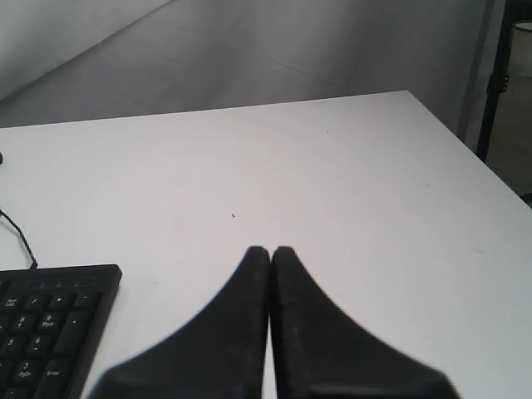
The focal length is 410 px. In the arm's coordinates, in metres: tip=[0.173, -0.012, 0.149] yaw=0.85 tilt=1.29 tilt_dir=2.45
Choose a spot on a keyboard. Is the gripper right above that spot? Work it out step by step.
Keyboard: pixel (46, 328)
Going straight down, the gripper lands: below the image
Offset right in the image ≈ -0.167 m
Offset up in the image ≈ 0.098 m
Image right, in the arm's axes = (cos(yaw), sin(yaw)) = (cos(0.85), sin(0.85)) = (0.660, 0.751)
Image up, in the arm's axes = (-sin(yaw), cos(yaw)) = (-0.751, 0.660)
Move = offset right × image right + offset up × image up = -0.167 × (0.660, 0.751) + 0.098 × (-0.751, 0.660) = (-0.184, -0.061) m
New position = tip + move = (0.173, -0.012) + (-0.184, -0.061) = (-0.011, -0.073) m
Distance to move = √((-0.184)² + (-0.061)²) = 0.194 m
Lined up (within 0.02 m)? 0.194 ≥ 0.02, so no
